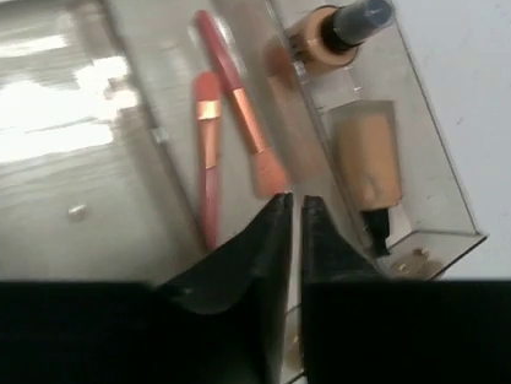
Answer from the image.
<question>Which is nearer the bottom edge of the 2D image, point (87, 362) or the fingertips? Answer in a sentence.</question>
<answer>Point (87, 362) is closer to the bottom edge than the fingertips.</answer>
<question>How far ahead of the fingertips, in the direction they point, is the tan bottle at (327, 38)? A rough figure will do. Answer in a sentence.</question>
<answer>The gripper's remaining advance to be level with the tan bottle at (327, 38) is 13 centimetres.</answer>
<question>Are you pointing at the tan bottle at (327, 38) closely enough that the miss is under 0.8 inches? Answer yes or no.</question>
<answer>No.</answer>
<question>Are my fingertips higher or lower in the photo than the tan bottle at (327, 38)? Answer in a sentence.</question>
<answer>In the photo, the fingertips appear lower than the tan bottle at (327, 38).</answer>
